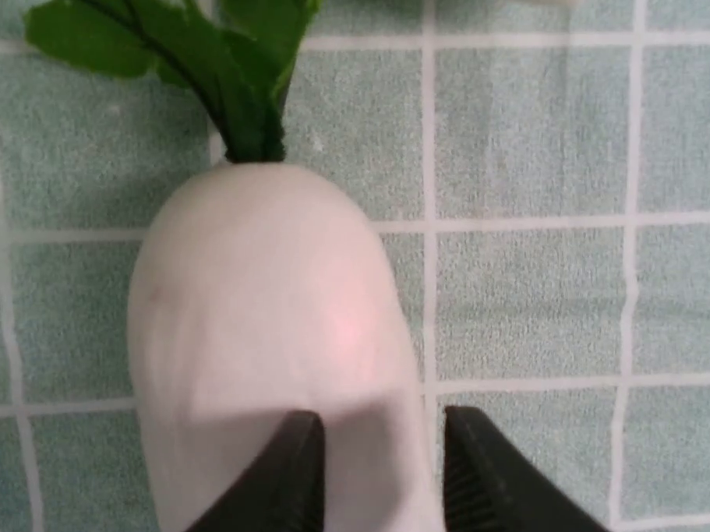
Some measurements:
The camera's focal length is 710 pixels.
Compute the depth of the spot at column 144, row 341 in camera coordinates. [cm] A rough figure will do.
12 cm
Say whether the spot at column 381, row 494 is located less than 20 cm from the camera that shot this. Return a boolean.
true
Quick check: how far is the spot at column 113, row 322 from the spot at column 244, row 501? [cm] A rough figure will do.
9 cm
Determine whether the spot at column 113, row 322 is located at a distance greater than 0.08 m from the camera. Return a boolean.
true
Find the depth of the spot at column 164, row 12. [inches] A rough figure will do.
6 in
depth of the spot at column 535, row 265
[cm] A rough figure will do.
16 cm
